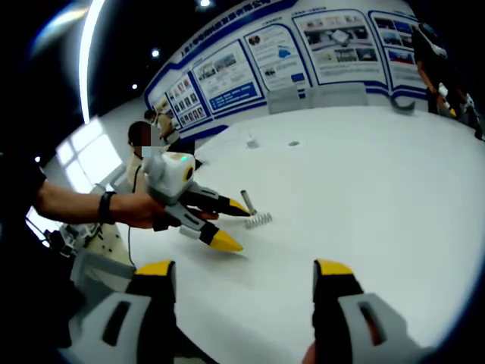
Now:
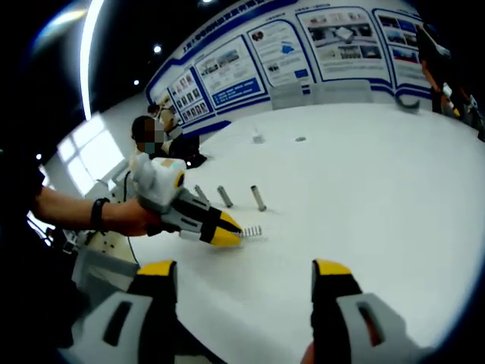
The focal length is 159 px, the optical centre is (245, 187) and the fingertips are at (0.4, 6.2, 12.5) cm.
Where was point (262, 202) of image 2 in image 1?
[252, 207]
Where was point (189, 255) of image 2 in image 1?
[188, 256]
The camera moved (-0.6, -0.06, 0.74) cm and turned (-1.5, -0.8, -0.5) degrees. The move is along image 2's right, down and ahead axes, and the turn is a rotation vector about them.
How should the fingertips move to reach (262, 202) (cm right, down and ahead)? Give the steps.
Match in image 1: (252, 207)
Lens distortion: small
Corrected for the turn = (252, 207) rotated by (1.5, 0.8, 0.5) degrees = (254, 203)
Parallax in x = 254 - 262 = -8 px, too small to triangulate
Estimated depth: about 30.8 cm
Right of the camera = (x - centre x) * depth / focal length = (262 - 245) * 30.8 / 159 = 3.3 cm
Down from the camera = (y - centre y) * depth / focal length = (202 - 187) * 30.8 / 159 = 2.9 cm
Offset = (right, down, depth) - fingertips = (3.3, 2.9, 30.8) - (0.4, 6.2, 12.5) = (2.9, -3.3, 18.3) cm
Between the fingers? no
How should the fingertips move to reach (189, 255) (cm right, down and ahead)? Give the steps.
Match in image 1: (188, 256)
Lens distortion: too large to triangulate
Estimated depth: about 28.3 cm
Right of the camera: about -11.0 cm
Down from the camera: about 13.5 cm
Offset = (right, down, depth) - fingertips = (-11.0, 13.5, 28.3) - (0.4, 6.2, 12.5) = (-11.4, 7.3, 15.8) cm
Between the fingers? no
